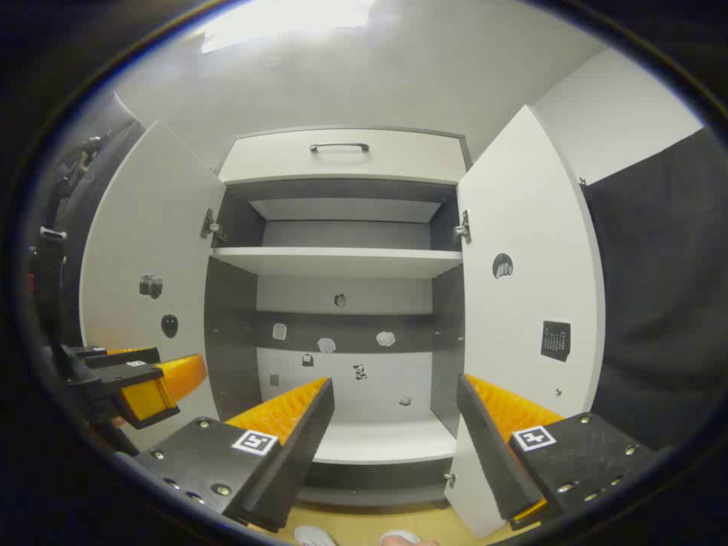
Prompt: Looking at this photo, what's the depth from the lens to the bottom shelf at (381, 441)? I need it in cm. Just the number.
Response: 41.7

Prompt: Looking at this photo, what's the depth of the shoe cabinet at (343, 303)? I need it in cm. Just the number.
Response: 64.3

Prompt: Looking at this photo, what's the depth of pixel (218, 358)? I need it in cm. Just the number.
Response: 41.0

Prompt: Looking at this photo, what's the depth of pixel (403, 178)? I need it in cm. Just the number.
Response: 41.4

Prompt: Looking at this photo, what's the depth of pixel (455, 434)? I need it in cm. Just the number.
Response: 39.3

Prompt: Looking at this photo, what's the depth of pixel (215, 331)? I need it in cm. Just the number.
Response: 41.8

